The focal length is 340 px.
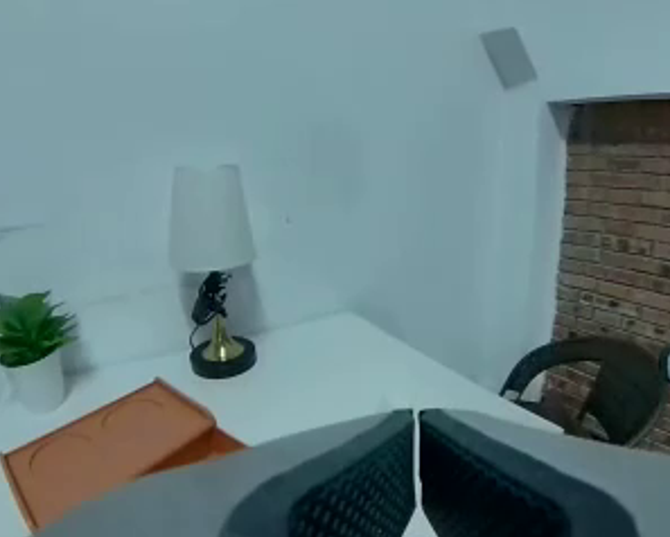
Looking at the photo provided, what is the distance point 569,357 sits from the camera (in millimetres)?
956

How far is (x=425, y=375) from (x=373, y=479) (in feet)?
1.94

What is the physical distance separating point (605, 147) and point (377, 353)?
1.14 metres

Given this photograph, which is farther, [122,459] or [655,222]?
[655,222]

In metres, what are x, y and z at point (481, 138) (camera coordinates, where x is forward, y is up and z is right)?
(1.084, 0.466, 0.510)

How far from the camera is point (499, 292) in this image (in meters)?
1.25

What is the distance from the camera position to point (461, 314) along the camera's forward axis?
1202mm

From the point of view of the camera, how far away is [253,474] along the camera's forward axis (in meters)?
0.07

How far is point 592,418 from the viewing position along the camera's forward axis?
0.93m

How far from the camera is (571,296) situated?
47.17 inches

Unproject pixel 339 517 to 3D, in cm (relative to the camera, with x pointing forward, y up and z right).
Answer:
(6.8, -5.5, -0.1)

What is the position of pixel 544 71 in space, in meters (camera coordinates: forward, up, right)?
(0.958, 0.718, 0.729)

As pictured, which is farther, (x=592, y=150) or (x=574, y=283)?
(x=574, y=283)

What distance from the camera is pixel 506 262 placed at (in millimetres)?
1210

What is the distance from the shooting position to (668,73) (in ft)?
2.03

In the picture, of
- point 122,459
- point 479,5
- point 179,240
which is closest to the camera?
point 122,459

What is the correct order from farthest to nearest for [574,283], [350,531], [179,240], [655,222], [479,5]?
1. [574,283]
2. [479,5]
3. [655,222]
4. [179,240]
5. [350,531]

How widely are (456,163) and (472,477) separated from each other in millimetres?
1111

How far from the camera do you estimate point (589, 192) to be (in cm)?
106.4

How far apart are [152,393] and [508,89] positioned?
1.39 meters

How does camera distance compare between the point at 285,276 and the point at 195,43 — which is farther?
the point at 285,276

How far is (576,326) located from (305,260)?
3.784 ft

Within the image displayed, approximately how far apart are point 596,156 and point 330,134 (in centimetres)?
102.4
